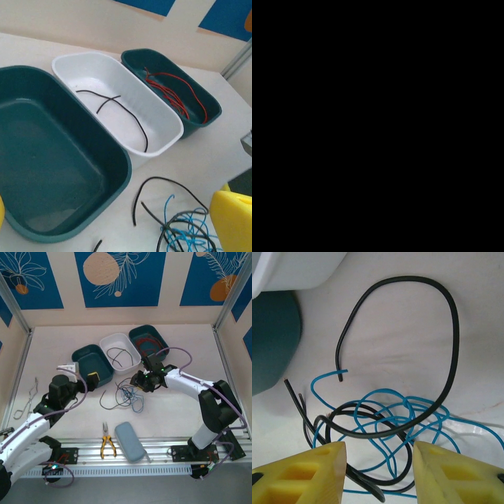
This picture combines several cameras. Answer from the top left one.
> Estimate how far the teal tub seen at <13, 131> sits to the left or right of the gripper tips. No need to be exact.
14 cm left or so.
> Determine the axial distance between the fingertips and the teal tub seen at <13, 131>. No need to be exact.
Around 21 cm to go.
